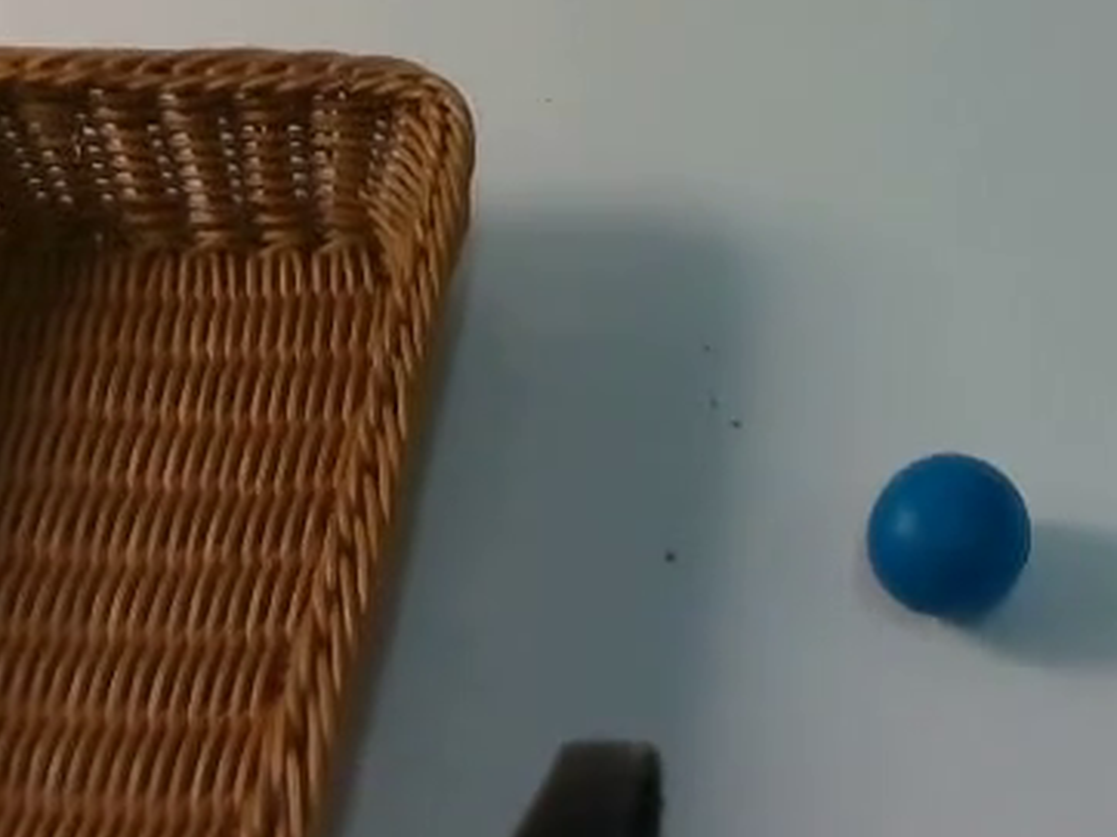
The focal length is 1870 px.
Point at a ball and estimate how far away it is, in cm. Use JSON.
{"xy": [951, 520], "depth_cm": 48.3}
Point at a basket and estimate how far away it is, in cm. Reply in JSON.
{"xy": [94, 313], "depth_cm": 59.0}
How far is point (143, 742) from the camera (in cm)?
49.3
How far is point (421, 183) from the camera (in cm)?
54.6
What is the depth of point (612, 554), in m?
0.530
